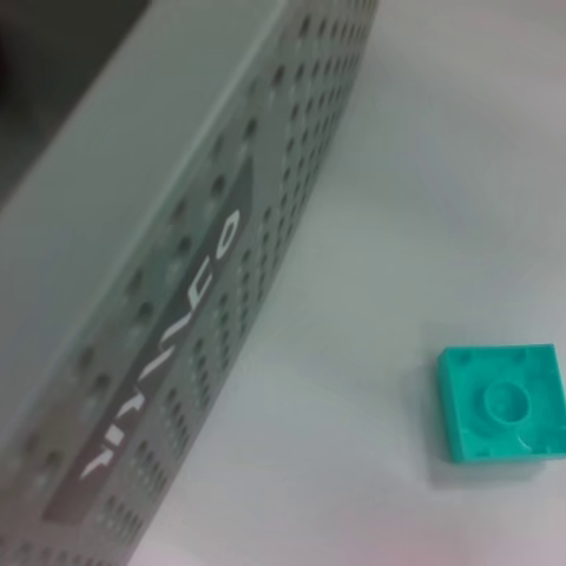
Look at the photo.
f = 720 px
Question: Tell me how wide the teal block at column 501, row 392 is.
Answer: 3.3 centimeters

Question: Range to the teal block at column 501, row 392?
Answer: 20.4 centimeters

